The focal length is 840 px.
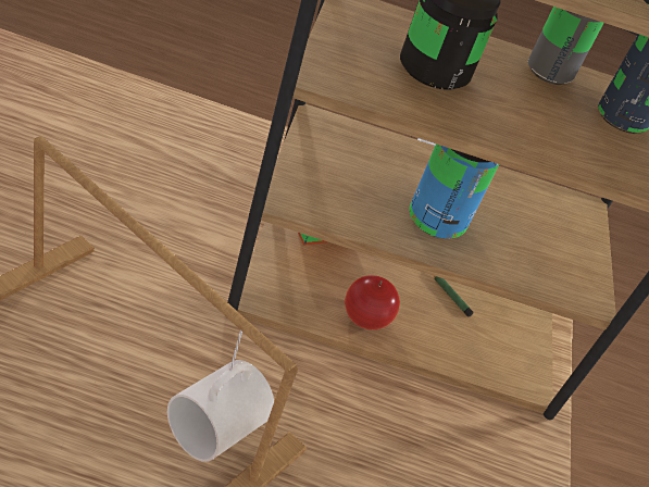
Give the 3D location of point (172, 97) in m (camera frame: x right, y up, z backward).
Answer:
(-0.267, 0.257, -1.475)

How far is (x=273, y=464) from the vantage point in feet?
3.316

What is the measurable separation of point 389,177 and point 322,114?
0.479ft

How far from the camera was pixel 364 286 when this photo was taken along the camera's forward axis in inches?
45.40

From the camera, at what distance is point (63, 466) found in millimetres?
959

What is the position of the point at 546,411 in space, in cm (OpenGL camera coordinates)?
(30.7, -23.3, -117.1)

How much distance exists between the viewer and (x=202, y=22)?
9.415 ft

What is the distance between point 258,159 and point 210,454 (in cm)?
59.7

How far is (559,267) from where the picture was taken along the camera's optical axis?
3.569 feet

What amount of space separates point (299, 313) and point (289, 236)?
150 mm

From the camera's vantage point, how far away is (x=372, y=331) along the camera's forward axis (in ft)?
3.905

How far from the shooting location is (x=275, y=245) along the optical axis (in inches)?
49.71

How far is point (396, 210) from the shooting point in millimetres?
1091

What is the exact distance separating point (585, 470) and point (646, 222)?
102.6 centimetres
